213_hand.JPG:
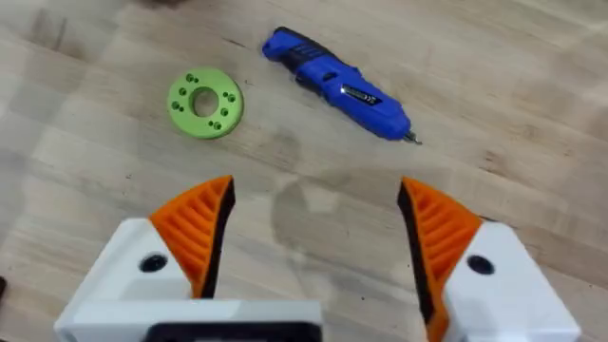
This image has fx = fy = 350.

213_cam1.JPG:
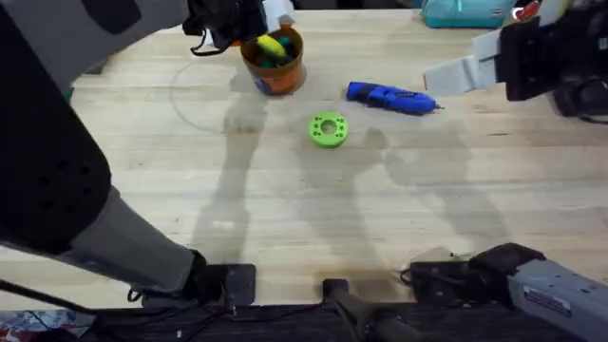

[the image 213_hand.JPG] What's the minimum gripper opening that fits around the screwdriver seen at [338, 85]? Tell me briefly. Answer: Maybe 5.2 cm.
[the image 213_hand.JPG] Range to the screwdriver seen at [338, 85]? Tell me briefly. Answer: About 40.7 cm from the camera.
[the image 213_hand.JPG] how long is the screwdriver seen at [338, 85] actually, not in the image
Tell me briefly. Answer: About 21.8 cm, I think.
